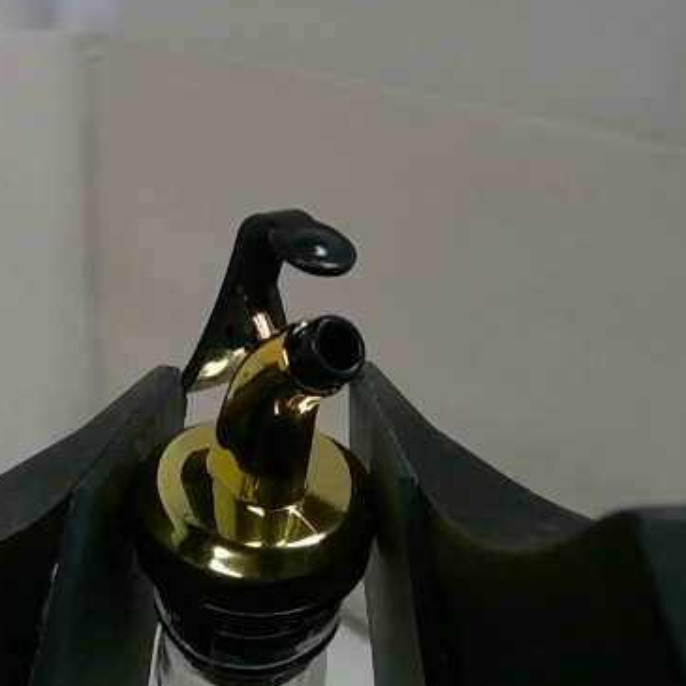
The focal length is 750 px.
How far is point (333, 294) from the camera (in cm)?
74.6
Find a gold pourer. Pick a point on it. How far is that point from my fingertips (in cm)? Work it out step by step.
Where the fingertips would meet: at (267, 380), depth ≈ 14.9 cm
Gold pourer: at (254, 508), depth ≈ 10.7 cm
Forward = object depth - fingertip depth = 10.7 - 14.9 = -4.2 cm
Right of the fingertips ≈ 0.0 cm
Down from the fingertips ≈ 1.3 cm
Straight-line distance = √(forward² + right² + down²) = √((-4.2)² + 0.0² + 1.3²) = 4.4 cm
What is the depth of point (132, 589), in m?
0.101
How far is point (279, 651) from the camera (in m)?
0.112
